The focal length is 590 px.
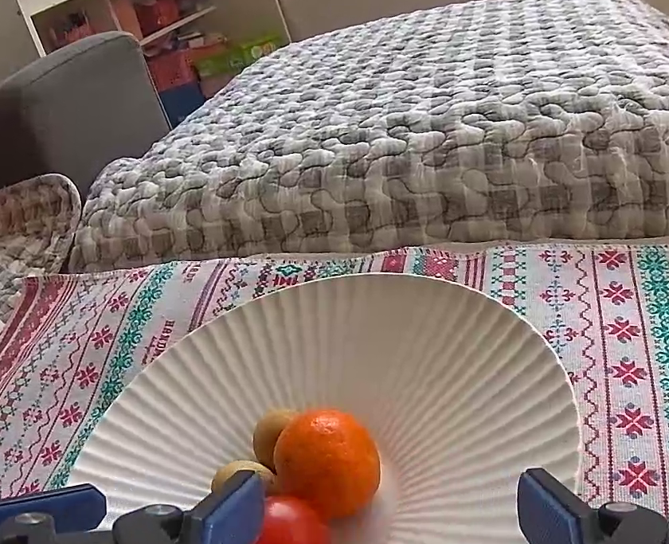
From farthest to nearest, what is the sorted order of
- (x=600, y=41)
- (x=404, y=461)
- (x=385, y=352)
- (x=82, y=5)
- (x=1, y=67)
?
1. (x=82, y=5)
2. (x=1, y=67)
3. (x=600, y=41)
4. (x=385, y=352)
5. (x=404, y=461)

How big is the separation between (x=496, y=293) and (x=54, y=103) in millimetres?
448

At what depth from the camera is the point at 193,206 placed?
0.42m

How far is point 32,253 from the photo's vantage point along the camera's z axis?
1.635 feet

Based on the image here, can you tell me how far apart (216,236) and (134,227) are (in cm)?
7.7

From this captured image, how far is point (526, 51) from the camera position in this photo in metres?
0.46

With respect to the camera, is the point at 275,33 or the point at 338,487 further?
the point at 275,33

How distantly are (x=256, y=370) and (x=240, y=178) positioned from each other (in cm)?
18.0

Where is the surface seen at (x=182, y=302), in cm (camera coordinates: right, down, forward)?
(-9.6, 1.8, 36.7)

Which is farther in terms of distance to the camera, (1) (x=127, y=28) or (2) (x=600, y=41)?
(1) (x=127, y=28)

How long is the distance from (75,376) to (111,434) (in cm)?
11.5

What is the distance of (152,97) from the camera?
0.63 metres

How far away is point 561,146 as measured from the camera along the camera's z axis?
0.33 metres

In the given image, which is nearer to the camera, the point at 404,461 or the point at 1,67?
the point at 404,461

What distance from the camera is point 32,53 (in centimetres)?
99.9

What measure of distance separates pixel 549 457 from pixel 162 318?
0.26 metres

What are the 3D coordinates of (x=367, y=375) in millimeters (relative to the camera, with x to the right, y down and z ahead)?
(15, 46, 264)

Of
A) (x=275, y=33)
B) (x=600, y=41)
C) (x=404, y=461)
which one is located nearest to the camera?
(x=404, y=461)

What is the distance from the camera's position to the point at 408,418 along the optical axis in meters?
0.24

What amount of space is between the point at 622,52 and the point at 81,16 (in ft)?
4.93

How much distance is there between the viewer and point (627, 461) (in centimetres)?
19.9

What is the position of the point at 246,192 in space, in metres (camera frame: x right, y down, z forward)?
(-0.061, -0.056, 0.409)

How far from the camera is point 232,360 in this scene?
0.29m
